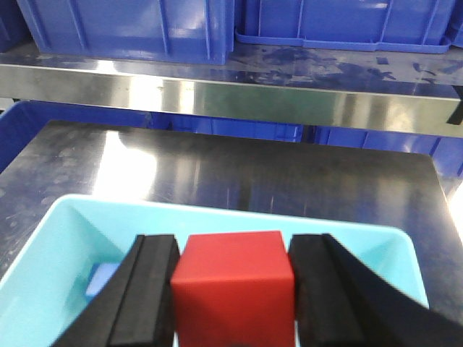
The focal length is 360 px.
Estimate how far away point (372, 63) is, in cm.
57.2
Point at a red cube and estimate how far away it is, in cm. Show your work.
Pixel: (234, 278)
Endpoints: (172, 289), (294, 289)
Apparent size = 294 - 172 = 122 px
Actual size ≈ 3.1 cm
Distance from the camera = focal length · actual size / apparent size = 360 · 3.1 / 122 = 9.1 cm
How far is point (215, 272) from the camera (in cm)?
9.6
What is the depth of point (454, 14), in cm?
61.6
